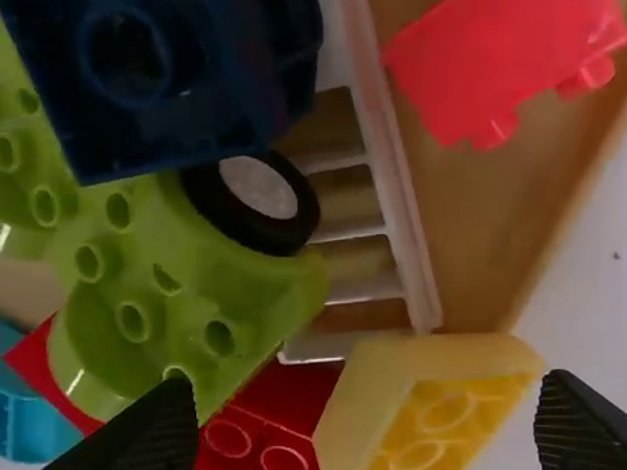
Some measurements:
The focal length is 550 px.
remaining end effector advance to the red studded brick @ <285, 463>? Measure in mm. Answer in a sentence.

The gripper's remaining advance to be level with the red studded brick @ <285, 463> is 28 mm.

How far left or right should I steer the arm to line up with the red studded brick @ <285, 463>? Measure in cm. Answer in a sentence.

The lateral offset of the red studded brick @ <285, 463> from the gripper fingertips is 2.1 cm left.

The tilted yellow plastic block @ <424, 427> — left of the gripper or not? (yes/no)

no

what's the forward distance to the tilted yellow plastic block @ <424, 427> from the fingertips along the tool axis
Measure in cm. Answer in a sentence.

The gripper's remaining advance to be level with the tilted yellow plastic block @ <424, 427> is 0.8 cm.

